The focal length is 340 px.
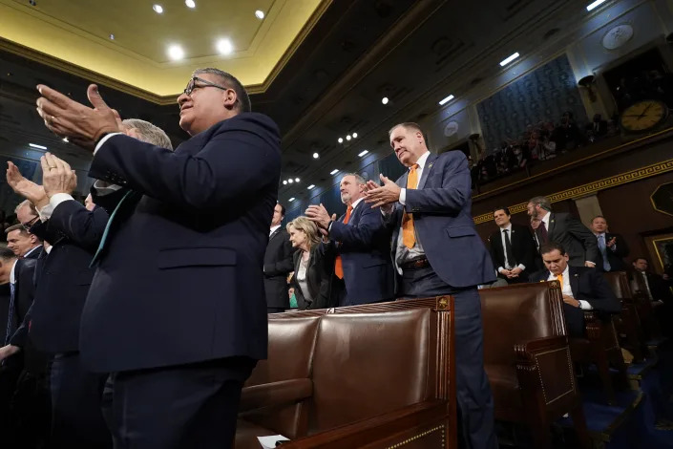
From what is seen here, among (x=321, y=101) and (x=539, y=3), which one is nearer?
(x=539, y=3)

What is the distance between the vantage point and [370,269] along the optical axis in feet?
7.37

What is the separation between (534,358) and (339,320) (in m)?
1.00

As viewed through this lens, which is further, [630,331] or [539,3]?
[539,3]

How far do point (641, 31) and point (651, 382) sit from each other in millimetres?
6100

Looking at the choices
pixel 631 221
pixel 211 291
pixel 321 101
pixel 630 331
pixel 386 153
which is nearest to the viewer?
pixel 211 291

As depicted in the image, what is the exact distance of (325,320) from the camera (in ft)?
4.31

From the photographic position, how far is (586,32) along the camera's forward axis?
6.42 metres

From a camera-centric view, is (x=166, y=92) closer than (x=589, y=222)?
No

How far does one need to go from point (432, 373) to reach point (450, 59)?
8047 mm

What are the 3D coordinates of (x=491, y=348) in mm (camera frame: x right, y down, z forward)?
(928, 742, 2047)

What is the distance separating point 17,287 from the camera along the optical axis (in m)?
2.39

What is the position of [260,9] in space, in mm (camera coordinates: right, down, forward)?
(-1437, -4052, 6418)

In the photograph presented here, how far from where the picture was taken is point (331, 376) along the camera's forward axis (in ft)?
3.75

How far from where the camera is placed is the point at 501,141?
7609 millimetres

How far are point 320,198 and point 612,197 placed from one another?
29.2 feet

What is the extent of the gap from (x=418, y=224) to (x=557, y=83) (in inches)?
280

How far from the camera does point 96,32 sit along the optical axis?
6605 millimetres

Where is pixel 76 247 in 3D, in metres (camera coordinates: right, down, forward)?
(-1.16, 0.10, 1.52)

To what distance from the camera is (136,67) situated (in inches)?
288

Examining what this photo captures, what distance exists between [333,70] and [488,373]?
23.4ft

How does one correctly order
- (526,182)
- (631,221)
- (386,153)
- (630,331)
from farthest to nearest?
(386,153) → (526,182) → (631,221) → (630,331)

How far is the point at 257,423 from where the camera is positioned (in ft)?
4.24
